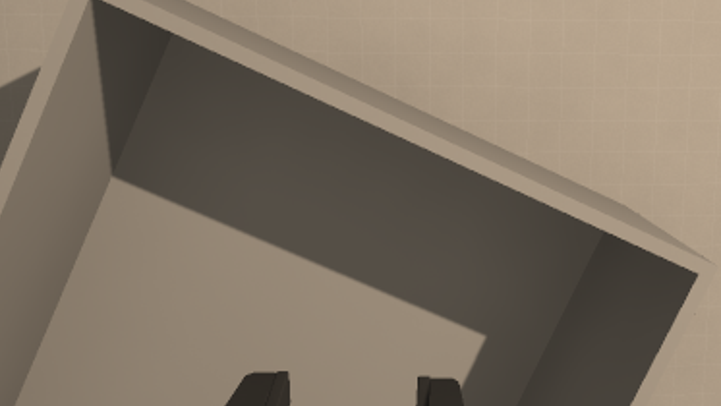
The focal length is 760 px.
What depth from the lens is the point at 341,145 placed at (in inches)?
8.77

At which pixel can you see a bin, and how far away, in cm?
(271, 260), 23.0 cm

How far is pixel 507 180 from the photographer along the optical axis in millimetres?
157

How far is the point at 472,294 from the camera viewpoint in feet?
0.755

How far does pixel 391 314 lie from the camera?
23.2 cm

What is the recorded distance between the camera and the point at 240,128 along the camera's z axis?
223 mm

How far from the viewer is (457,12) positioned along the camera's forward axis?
217 millimetres

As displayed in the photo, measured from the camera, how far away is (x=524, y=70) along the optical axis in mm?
219

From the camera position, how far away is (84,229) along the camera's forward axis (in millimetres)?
225
